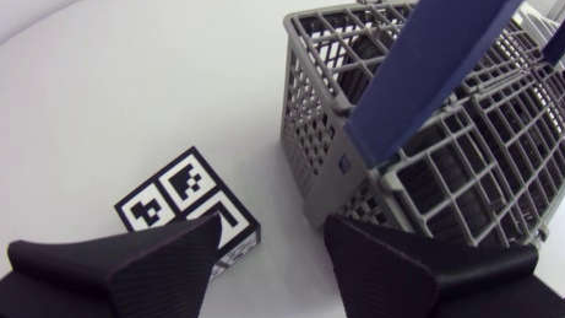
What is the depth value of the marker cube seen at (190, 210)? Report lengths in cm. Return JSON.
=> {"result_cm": 14}
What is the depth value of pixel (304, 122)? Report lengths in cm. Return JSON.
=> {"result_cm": 15}
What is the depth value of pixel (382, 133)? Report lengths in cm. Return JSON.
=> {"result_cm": 9}
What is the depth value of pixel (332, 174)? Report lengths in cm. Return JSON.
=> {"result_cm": 13}
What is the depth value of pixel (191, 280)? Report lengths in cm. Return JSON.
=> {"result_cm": 8}
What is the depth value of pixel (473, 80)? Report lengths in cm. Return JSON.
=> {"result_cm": 12}
